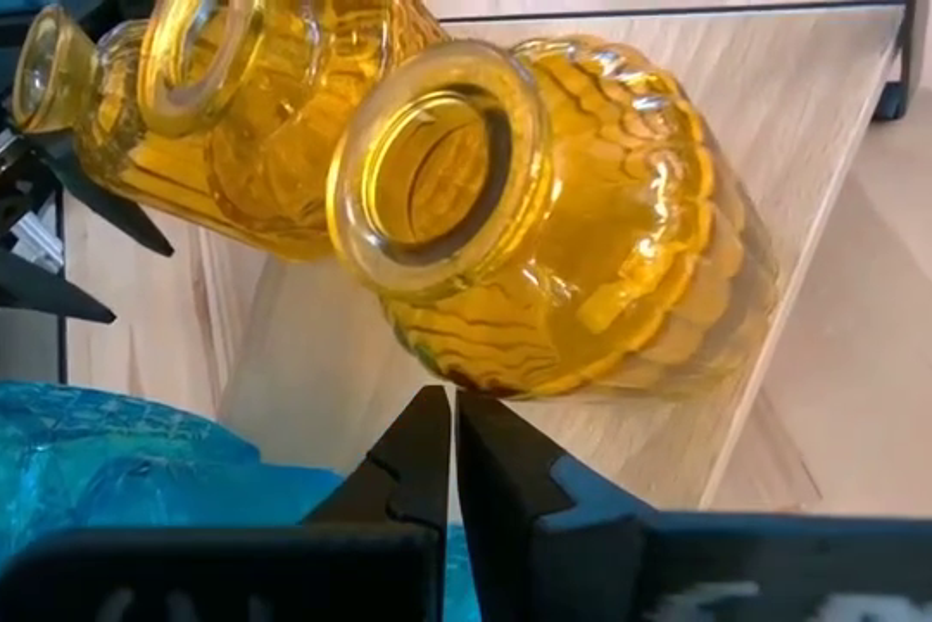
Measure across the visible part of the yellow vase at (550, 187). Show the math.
Physical size ≈ 5.6 cm
Opposite edges: (547, 41), (555, 395)
Size in pixels = √((555 - 547)² + (395 - 41)²) = 354 px
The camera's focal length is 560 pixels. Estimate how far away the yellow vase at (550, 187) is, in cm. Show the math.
Distance = focal length × physical size / size in pixels = 560 × 5.6 / 354 = 8.9 cm
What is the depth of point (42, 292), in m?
0.199
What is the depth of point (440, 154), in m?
0.086
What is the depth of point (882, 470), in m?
0.145
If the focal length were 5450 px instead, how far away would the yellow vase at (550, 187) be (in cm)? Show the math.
Distance = focal length × physical size / size in pixels = 5450 × 5.6 / 354 = 86.2 cm
